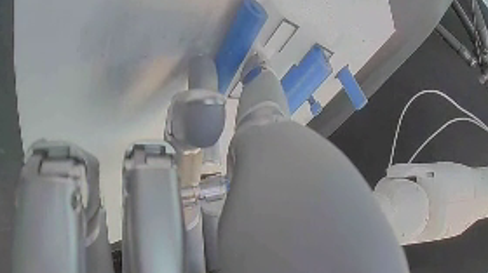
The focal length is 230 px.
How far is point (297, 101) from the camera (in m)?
0.17
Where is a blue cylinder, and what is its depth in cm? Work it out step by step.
Location: (312, 70)
Endpoints: (293, 66), (317, 90)
Apparent size = √((317 - 293)² + (90 - 66)²) = 34 px
Actual size ≈ 2.3 cm
Depth = focal length · actual size / apparent size = 230 · 2.3 / 34 = 15.6 cm
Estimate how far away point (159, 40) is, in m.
0.10
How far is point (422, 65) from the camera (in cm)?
58.3
